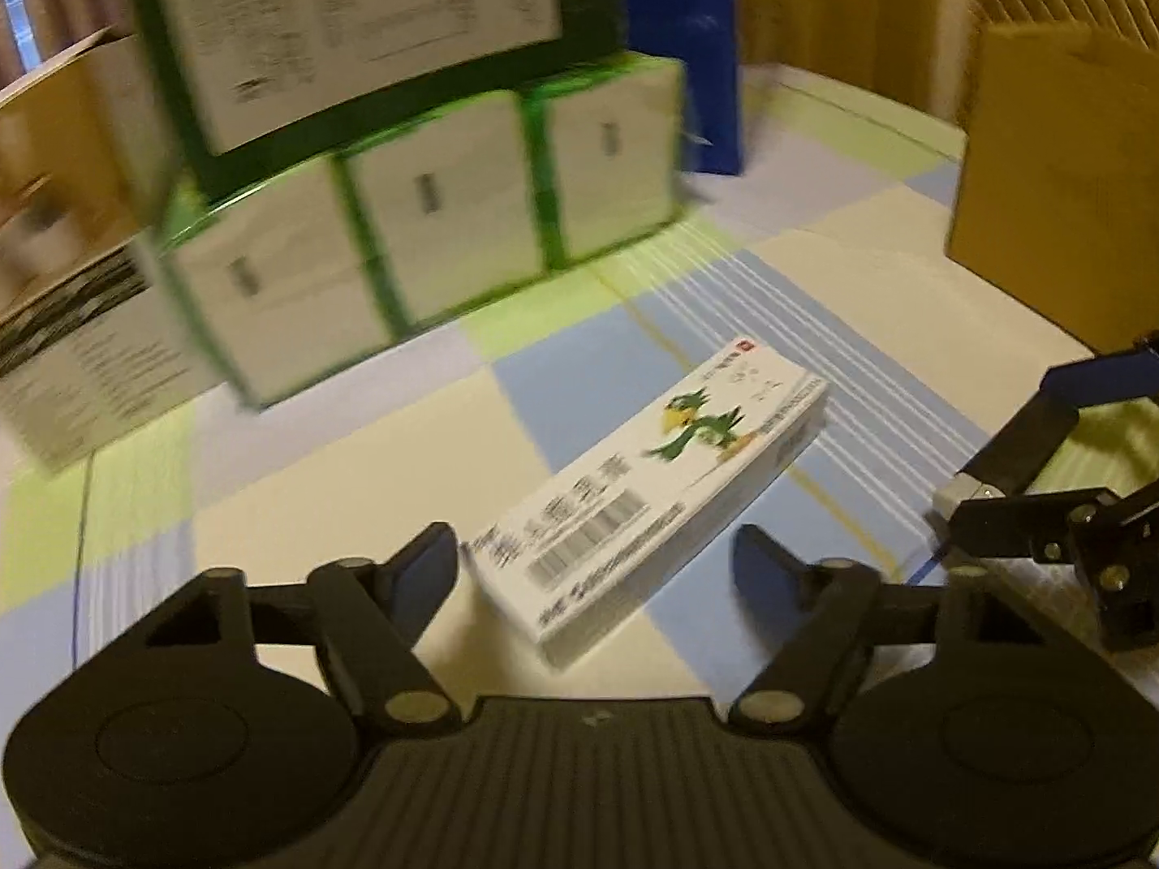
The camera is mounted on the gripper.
Prompt: How wide is the small white box, so I know how far to open the claw in inches?
Response: 1.8

Prompt: depth from camera for the small white box
Report lengths in inches.
Response: 6.7

